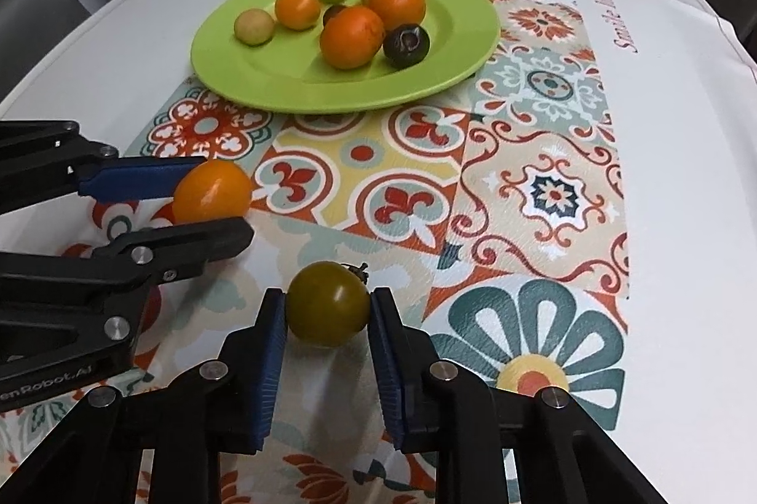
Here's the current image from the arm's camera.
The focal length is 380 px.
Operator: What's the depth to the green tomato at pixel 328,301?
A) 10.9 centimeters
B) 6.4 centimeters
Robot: A
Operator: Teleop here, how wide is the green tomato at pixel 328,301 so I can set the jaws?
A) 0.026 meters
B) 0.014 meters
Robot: A
